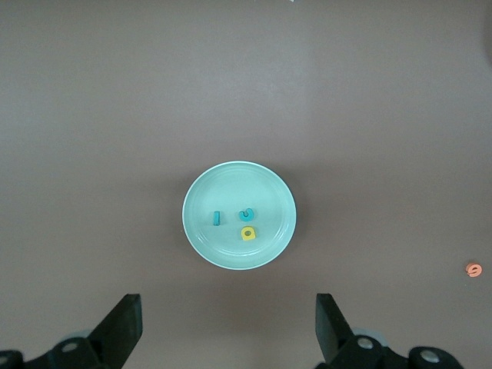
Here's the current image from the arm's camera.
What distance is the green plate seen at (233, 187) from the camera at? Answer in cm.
Estimated at 52.7 cm.

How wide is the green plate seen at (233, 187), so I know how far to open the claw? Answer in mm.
The green plate seen at (233, 187): about 196 mm.

